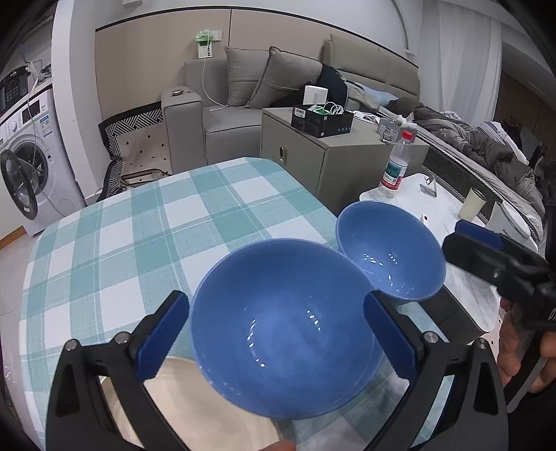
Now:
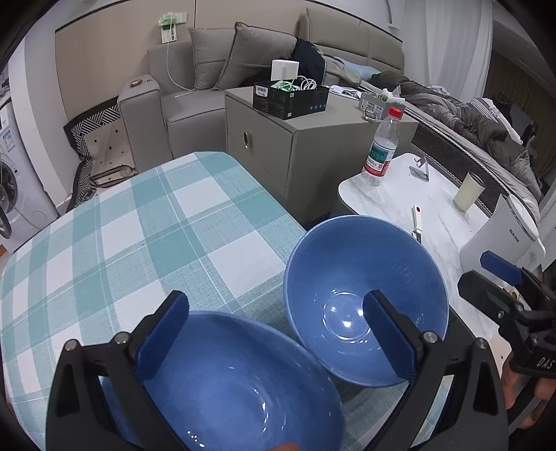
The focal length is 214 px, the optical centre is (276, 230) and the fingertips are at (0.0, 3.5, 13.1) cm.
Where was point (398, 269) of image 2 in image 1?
[412, 252]
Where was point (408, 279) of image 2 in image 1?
[420, 263]
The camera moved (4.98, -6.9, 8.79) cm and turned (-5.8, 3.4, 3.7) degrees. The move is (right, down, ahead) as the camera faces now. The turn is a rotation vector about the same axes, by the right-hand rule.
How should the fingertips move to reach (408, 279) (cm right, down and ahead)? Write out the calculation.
Match in image 1: (420, 263)
Lens distortion: too large to triangulate
Estimated depth ≈ 20.3 cm
Right of the camera ≈ 14.8 cm
Down from the camera ≈ 5.6 cm
From the fingertips = (right, down, depth) - fingertips = (14.8, 5.6, 20.3) - (0.0, 3.5, 13.1) = (14.8, 2.1, 7.2) cm
Between the fingers? no
